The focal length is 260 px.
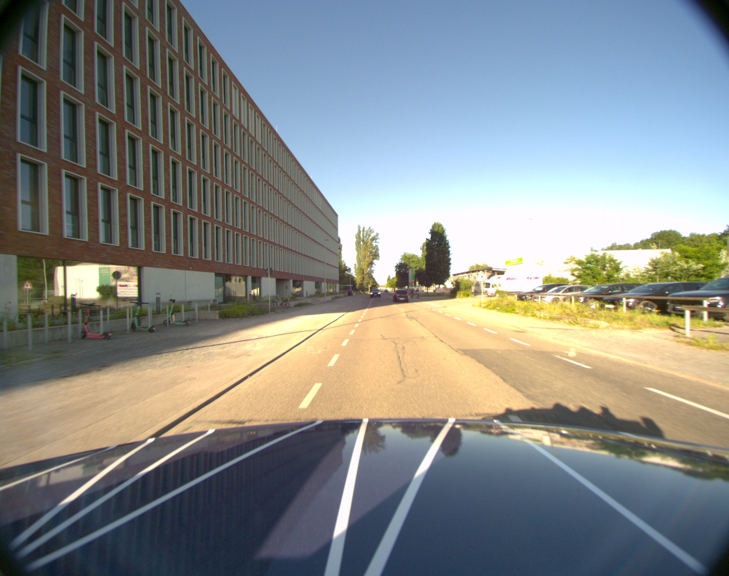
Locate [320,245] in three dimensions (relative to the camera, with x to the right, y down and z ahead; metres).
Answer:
(-9.00, -8.84, 50.48)

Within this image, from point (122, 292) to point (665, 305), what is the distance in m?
25.8

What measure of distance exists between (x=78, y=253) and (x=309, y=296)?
25593 millimetres

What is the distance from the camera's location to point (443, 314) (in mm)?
19568

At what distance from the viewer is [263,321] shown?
14.3 meters

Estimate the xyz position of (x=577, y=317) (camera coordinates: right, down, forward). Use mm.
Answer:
(8605, 1061, 10404)

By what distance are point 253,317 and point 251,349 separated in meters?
8.53

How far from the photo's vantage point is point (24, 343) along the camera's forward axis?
7.74 meters

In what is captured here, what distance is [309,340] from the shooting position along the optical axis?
9389mm

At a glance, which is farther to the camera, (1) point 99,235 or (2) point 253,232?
(2) point 253,232

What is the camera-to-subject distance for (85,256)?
11833mm

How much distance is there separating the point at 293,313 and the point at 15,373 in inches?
571

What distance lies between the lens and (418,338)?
31.0 feet

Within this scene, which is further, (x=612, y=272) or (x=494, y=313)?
(x=612, y=272)

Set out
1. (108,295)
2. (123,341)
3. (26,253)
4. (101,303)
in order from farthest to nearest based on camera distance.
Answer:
(108,295)
(101,303)
(26,253)
(123,341)

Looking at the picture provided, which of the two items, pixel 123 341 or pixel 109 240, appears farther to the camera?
pixel 109 240

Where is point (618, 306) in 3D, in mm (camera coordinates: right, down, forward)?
(10980, 695, 11142)

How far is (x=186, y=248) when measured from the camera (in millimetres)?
17636

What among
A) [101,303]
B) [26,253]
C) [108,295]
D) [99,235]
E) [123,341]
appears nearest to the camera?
[123,341]

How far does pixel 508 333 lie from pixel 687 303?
635cm

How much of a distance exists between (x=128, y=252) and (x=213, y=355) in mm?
11392

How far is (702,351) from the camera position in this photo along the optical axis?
6.27 m

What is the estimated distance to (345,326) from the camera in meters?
12.5
